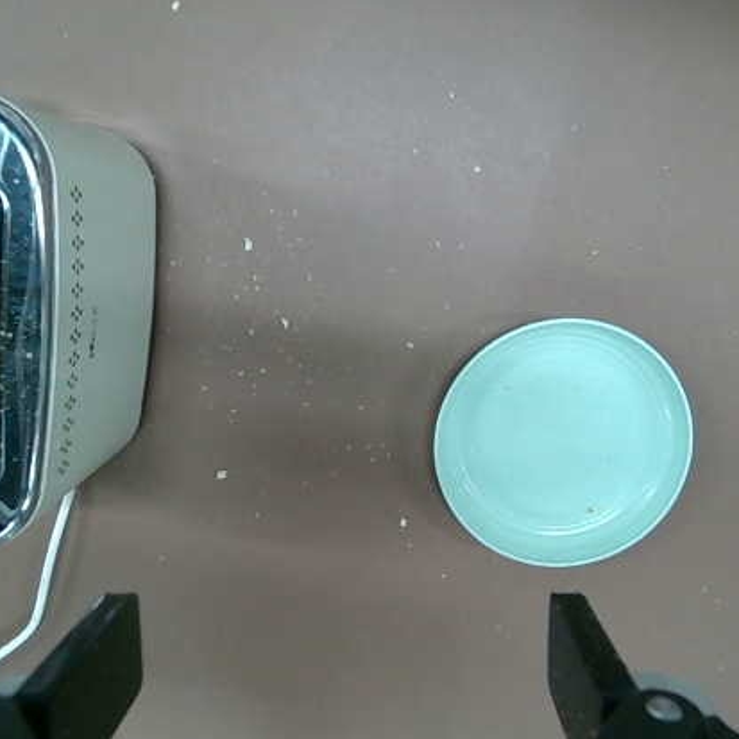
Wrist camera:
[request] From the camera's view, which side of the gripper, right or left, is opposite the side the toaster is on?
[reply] Right
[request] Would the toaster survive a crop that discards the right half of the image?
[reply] Yes
